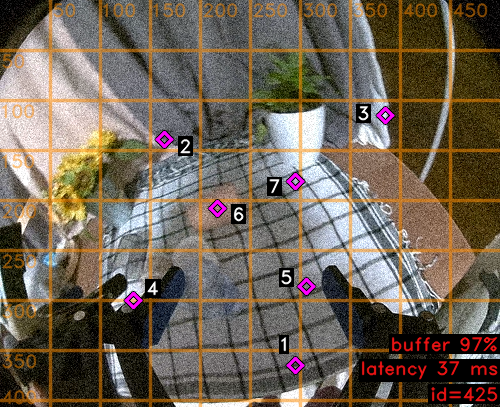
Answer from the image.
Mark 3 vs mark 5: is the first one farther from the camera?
Yes
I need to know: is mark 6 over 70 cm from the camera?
No
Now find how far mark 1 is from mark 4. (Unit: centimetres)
35.9 cm
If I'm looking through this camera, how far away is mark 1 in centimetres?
21.8 cm
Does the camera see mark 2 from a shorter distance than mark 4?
No
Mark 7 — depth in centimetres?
44.3 cm
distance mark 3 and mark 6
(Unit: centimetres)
50.8 cm
